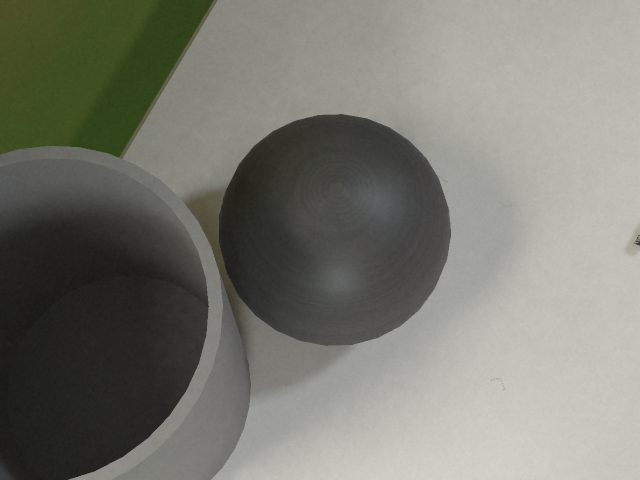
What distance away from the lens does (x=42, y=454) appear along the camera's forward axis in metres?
0.294

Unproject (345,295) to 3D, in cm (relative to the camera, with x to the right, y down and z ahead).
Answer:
(0.7, 1.4, 25.7)

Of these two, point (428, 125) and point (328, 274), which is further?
point (428, 125)

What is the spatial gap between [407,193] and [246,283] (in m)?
0.050

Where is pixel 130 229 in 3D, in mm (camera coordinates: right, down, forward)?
(-51, -3, 263)

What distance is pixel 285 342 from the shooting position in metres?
0.309

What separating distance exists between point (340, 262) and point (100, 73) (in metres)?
0.182

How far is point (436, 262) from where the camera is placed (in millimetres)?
269

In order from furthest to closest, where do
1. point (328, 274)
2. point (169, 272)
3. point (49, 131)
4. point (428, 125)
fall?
1. point (49, 131)
2. point (428, 125)
3. point (169, 272)
4. point (328, 274)

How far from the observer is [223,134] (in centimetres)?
33.0

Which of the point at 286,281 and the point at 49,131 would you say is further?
the point at 49,131

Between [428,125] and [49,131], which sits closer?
[428,125]

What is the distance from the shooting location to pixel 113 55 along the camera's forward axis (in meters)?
0.396

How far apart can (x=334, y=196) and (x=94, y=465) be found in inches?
4.45

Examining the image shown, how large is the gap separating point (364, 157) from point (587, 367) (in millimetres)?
106

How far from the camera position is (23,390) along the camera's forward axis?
30.0 cm

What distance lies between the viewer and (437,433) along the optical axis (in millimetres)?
301

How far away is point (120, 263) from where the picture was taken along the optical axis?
29.8 cm

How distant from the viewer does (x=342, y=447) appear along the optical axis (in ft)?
0.981

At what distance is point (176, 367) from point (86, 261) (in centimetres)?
4.3

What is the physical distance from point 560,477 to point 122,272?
0.148 meters

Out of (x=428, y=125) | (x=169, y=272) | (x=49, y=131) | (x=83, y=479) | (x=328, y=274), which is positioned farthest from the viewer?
(x=49, y=131)

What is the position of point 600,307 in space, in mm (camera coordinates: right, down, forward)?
(89, 21, 313)
